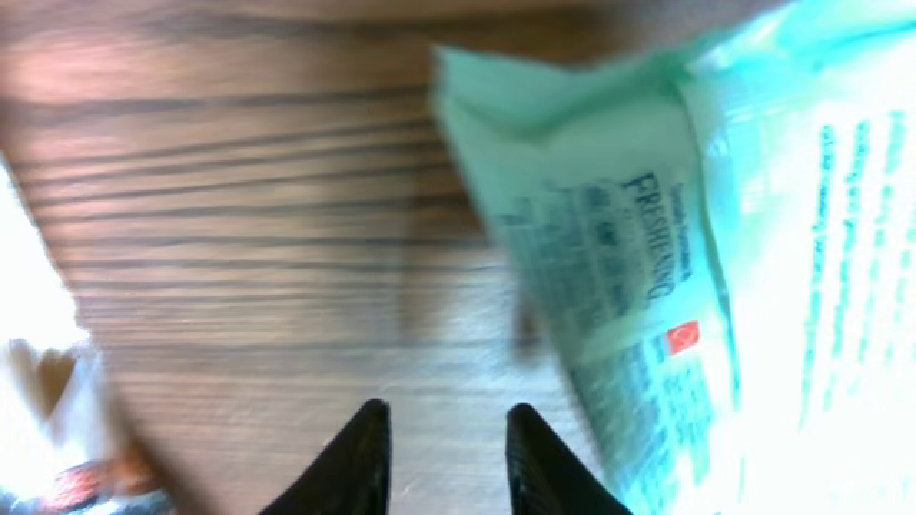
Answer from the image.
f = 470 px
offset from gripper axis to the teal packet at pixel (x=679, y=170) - right by 0.04m and up by 0.05m
